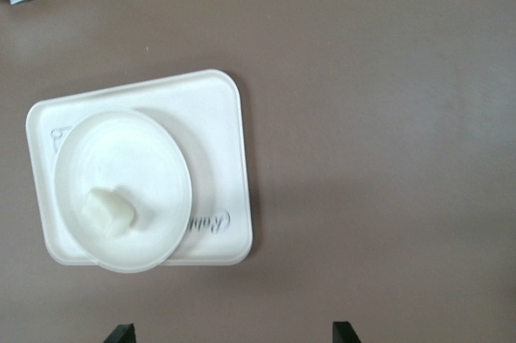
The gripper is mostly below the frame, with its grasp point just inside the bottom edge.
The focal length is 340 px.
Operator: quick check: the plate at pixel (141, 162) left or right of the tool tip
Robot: From what I can see, left.
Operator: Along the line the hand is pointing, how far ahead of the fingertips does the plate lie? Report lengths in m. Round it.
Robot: The plate: 0.27 metres.
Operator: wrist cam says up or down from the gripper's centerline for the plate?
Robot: I'd say up.
